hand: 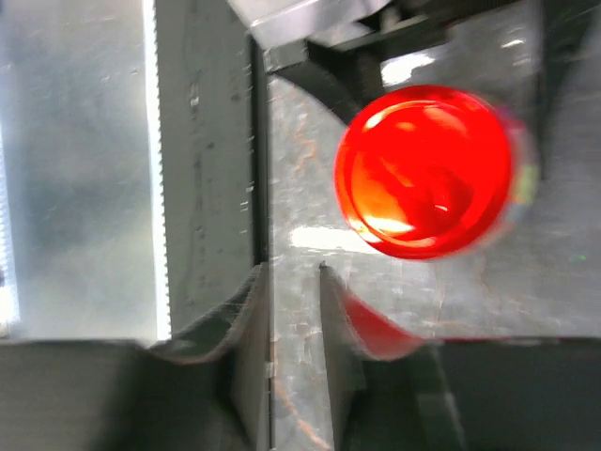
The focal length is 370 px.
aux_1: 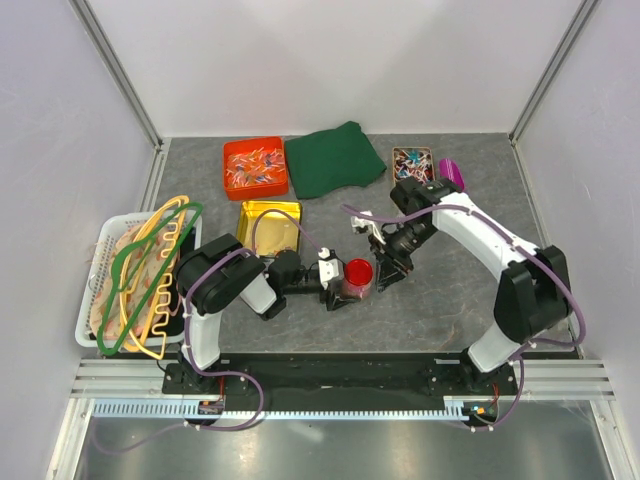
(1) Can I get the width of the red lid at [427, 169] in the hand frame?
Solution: 2.4 inches
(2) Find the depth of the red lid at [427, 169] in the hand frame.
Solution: 5.0 inches
